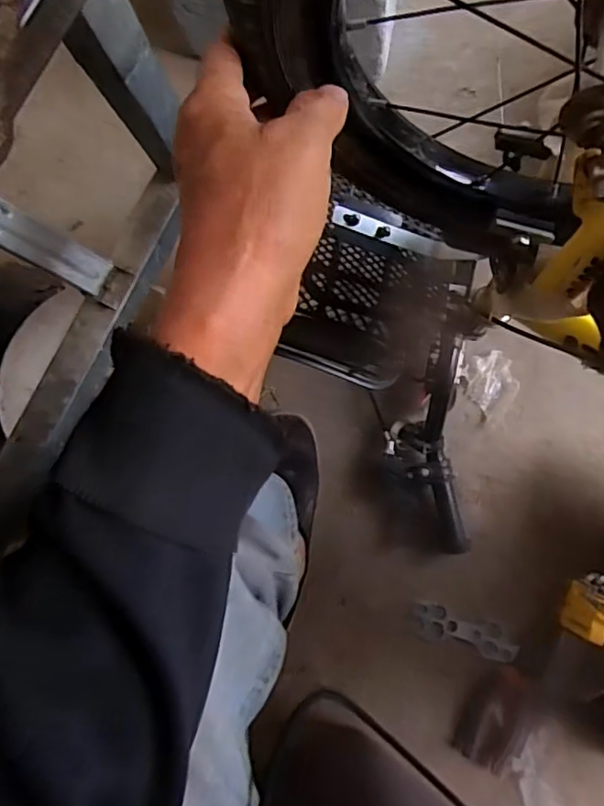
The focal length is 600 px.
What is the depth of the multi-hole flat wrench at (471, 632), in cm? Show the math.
Opposite edges: (411, 612), (518, 651)
Physical size parallel to the image plane ≈ 13.3 cm
Size in the image = √((518 - 411)² + (651 - 612)²) = 114 px
Distance = focal length · physical size / size in the image = 600 · 13.3 / 114 = 70.0 cm
